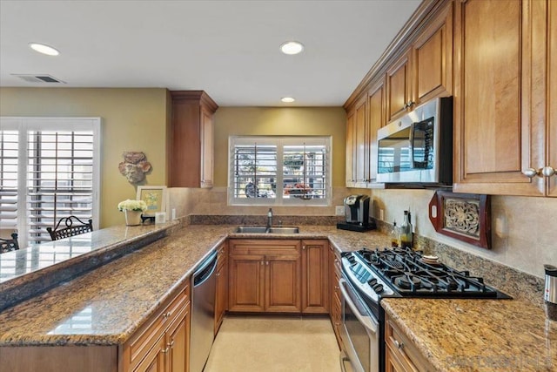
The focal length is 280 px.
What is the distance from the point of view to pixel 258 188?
3639 millimetres

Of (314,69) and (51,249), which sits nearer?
(51,249)

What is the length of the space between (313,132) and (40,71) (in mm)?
2834

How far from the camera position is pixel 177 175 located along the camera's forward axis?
308 centimetres

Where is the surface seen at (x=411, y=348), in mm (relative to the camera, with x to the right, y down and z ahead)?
(523, 641, 1088)

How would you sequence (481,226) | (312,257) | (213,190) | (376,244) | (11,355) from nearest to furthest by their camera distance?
1. (11,355)
2. (481,226)
3. (376,244)
4. (312,257)
5. (213,190)

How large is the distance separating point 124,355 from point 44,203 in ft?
8.71

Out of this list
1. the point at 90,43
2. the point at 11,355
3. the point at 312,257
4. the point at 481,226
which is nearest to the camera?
the point at 11,355

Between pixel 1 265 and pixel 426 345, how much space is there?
1932mm

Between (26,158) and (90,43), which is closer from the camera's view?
(90,43)

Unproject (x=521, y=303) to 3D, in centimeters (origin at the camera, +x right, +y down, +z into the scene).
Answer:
(109, 52, 123)

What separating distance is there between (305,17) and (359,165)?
160 cm

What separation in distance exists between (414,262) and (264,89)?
2145 mm

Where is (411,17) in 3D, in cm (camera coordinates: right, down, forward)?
(79, -100, 164)

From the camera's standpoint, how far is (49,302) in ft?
4.10

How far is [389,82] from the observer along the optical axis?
7.02ft

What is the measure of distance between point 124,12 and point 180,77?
3.22ft

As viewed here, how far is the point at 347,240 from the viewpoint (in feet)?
8.70

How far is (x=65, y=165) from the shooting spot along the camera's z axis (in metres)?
2.89

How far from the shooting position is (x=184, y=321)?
5.62 feet

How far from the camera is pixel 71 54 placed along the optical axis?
2.16m

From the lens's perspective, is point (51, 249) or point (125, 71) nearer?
point (51, 249)

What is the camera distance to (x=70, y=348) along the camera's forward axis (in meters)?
1.03
